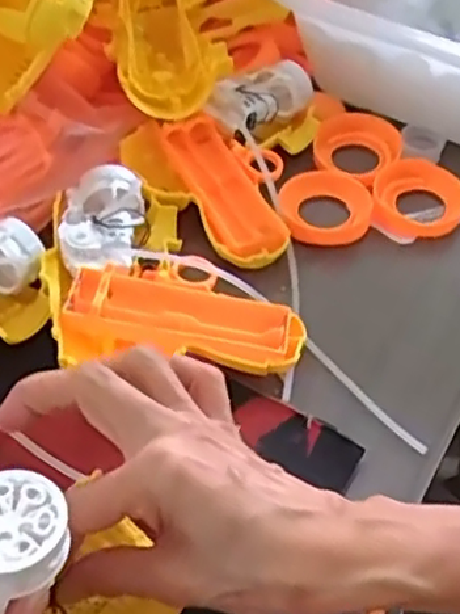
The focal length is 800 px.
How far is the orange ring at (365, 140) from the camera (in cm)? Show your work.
Edges: (319, 126), (398, 157)
Physical span: about 5.6 cm
Span in the image = sqrt((398 - 319)^2 + (157 - 126)^2) = 85 px
Distance = focal length * physical span / span in the image = 800 * 5.6 / 85 = 52.7 cm
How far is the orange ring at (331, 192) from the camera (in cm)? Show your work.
Edges: (279, 208), (373, 208)
Physical span: about 5.7 cm
Span in the image = 373 - 279 = 94 px
Distance = focal length * physical span / span in the image = 800 * 5.7 / 94 = 48.5 cm
